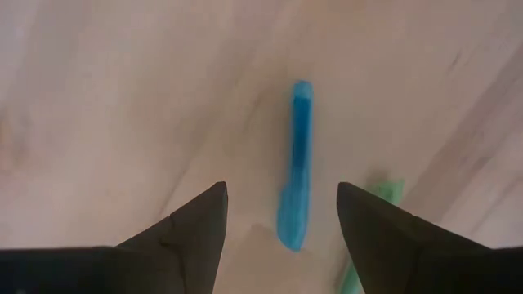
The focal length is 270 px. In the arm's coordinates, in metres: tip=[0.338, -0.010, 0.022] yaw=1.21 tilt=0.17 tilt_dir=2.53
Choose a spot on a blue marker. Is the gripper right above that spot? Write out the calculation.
Blue marker: at (296, 175)
Where the gripper would land: (276, 170)
Gap right in the image ≈ 0.010 m
Gap up in the image ≈ -0.002 m
Image right, in the arm's axes = (cos(yaw), sin(yaw)) = (cos(1.21), sin(1.21)) = (0.353, 0.936)
Image up, in the arm's axes = (-sin(yaw), cos(yaw)) = (-0.936, 0.353)
Move = gap right × image right + gap up × image up = 0.010 × (0.353, 0.936) + (-0.002) × (-0.936, 0.353) = (0.005, 0.009) m
New position = tip + move = (0.338, -0.010) + (0.005, 0.009) = (0.343, -0.001) m
Distance to move = √(0.005² + 0.009²) = 0.010 m
Lined up (within 0.02 m)? 0.010 < 0.02, so yes
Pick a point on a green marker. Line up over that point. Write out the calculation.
Green marker: at (392, 191)
Where the gripper would land: (276, 170)
Gap right in the image ≈ 0.067 m
Gap up in the image ≈ -0.013 m
Image right, in the arm's axes = (cos(yaw), sin(yaw)) = (cos(1.21), sin(1.21)) = (0.353, 0.936)
Image up, in the arm's axes = (-sin(yaw), cos(yaw)) = (-0.936, 0.353)
Move = gap right × image right + gap up × image up = 0.067 × (0.353, 0.936) + (-0.013) × (-0.936, 0.353) = (0.036, 0.058) m
New position = tip + move = (0.338, -0.010) + (0.036, 0.058) = (0.374, 0.048) m
Distance to move = √(0.036² + 0.058²) = 0.068 m
Lined up already (within 0.02 m)? 0.068 ≥ 0.02, so no
